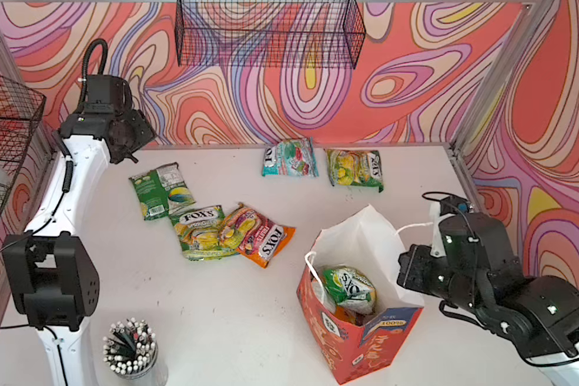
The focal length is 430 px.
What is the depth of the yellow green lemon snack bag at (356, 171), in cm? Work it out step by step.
Physical size ≈ 14.8 cm
Endpoints: (328, 171), (383, 171)
Size in the image = 383 - 328 = 55 px
Depth = focal length * physical size / size in the image = 430 * 14.8 / 55 = 115.7 cm
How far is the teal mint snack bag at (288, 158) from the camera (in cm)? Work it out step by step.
Physical size ≈ 15.6 cm
Endpoints: (260, 158), (315, 158)
Size in the image = 315 - 260 = 55 px
Depth = focal length * physical size / size in the image = 430 * 15.6 / 55 = 122.0 cm
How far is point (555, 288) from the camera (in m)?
0.47
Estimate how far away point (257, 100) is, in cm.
117.5
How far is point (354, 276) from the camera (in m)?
0.86
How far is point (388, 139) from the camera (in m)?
1.28
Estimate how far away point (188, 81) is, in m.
1.12
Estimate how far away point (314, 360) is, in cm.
85.6
